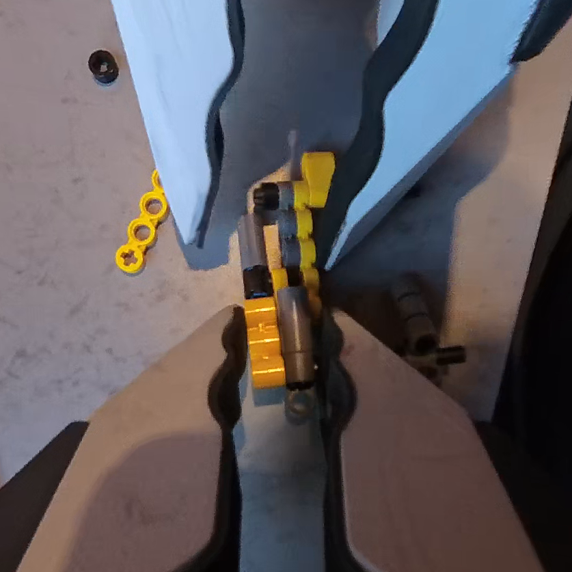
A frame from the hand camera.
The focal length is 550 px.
the surface at 76,413 depth value:
15 cm
the surface at 539,85 distance to camera:
17 cm
foreground pick, the surface at 113,124 vs the surface at 359,519:
The surface at 359,519
